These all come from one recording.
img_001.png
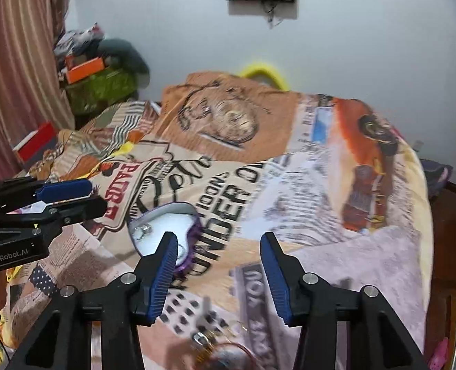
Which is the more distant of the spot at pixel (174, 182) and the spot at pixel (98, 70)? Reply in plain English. the spot at pixel (98, 70)
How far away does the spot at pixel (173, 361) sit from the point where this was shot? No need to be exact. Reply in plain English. The depth is 141mm.
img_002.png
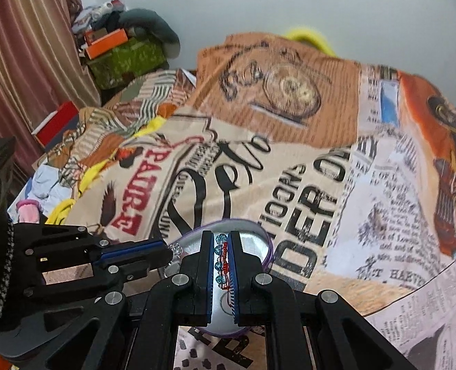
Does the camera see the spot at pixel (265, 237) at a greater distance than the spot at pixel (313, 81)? no
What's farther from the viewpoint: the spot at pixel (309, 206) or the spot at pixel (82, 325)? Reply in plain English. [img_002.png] The spot at pixel (309, 206) is the farther one.
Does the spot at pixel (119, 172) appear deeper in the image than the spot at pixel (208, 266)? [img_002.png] yes
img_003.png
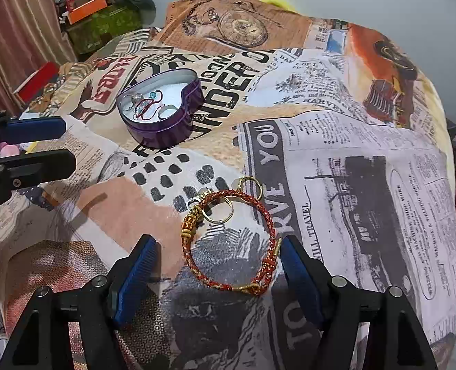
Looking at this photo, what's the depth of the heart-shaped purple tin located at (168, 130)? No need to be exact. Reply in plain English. Roughly 189mm.
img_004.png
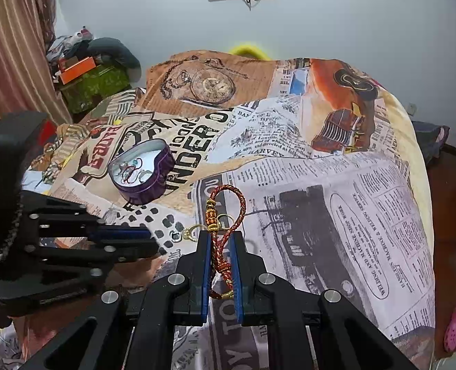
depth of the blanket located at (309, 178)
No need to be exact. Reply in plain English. Close to 234mm.
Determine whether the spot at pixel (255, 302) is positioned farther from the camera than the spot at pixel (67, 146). no
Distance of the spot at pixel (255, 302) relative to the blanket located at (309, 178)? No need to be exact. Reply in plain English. Best guess: 191mm.
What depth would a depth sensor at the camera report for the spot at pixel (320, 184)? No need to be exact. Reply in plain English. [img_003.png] The depth is 149mm.
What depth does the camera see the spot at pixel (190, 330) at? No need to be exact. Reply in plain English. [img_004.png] Around 121mm.
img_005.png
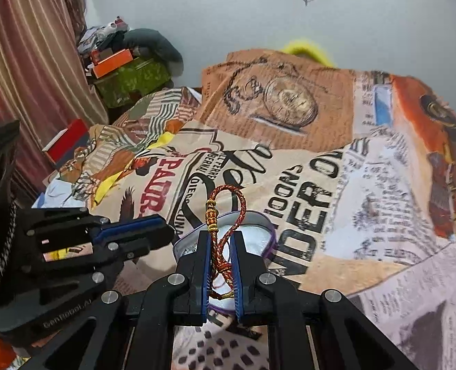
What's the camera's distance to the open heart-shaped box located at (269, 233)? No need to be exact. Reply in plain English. The camera is 198mm from the open heart-shaped box located at (269, 233).
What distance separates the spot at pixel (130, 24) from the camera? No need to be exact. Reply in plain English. Roughly 1254mm from the viewpoint.
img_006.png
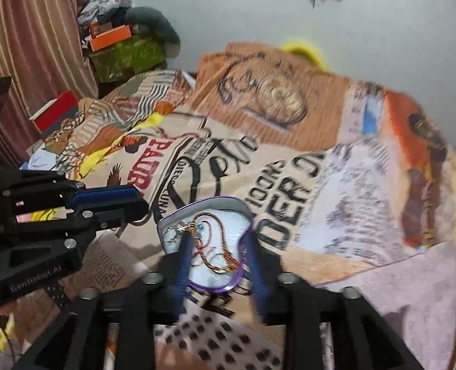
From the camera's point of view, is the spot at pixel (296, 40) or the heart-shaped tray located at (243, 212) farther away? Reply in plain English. Probably the spot at pixel (296, 40).
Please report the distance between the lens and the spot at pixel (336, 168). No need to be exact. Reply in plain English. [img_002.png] 226mm, roughly.
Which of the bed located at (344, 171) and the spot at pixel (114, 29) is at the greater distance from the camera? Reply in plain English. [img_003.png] Farther: the spot at pixel (114, 29)
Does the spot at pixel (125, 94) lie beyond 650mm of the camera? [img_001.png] yes
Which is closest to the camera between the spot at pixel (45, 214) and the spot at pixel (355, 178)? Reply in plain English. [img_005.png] I'd say the spot at pixel (45, 214).
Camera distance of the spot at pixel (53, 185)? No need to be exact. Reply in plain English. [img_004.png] Around 356mm.
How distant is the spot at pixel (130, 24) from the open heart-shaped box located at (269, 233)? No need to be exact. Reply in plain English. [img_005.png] Close to 1936mm.
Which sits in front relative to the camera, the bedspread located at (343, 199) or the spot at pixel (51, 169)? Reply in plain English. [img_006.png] That would be the bedspread located at (343, 199).
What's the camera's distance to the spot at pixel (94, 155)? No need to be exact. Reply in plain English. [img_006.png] Maybe 398mm.
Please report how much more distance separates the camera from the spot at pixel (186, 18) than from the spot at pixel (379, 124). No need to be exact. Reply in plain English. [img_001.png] Just about 568mm.
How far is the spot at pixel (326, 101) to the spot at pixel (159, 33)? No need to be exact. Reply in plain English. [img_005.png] About 1316mm apart.
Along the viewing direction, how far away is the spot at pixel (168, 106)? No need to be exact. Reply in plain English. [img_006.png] I'd estimate 789mm.
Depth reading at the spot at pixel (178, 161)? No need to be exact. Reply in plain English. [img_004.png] The camera is 319mm from the spot at pixel (178, 161).
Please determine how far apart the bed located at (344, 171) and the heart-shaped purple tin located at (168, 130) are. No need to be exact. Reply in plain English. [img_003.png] Around 160mm.
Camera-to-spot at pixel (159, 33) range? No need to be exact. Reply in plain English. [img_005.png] The camera is 1157mm from the spot at pixel (159, 33).
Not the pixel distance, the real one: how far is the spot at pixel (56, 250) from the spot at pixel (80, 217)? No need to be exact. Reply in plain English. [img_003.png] I'd say 31mm.
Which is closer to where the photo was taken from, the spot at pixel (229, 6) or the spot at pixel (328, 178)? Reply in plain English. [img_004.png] It looks like the spot at pixel (328, 178) is nearer.
